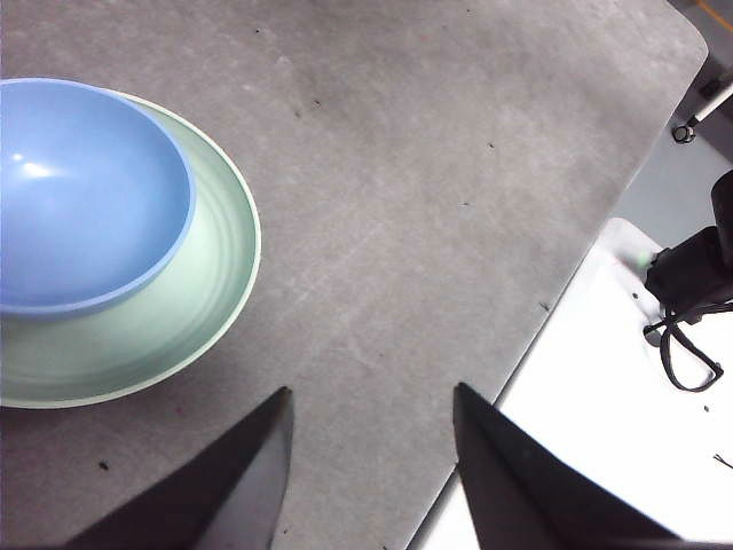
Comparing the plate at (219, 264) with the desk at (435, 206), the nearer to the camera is the plate.
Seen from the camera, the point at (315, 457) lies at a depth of 303 millimetres.
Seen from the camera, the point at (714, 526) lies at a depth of 386 millimetres.
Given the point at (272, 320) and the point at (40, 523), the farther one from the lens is the point at (272, 320).
